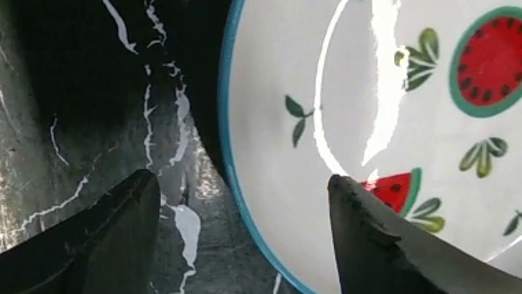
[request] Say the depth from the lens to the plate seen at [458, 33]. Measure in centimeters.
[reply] roughly 18.4 cm
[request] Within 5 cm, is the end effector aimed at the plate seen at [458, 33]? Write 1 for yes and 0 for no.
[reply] 0
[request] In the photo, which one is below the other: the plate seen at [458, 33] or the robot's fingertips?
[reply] the robot's fingertips
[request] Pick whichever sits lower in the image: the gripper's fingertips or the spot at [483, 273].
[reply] the spot at [483, 273]
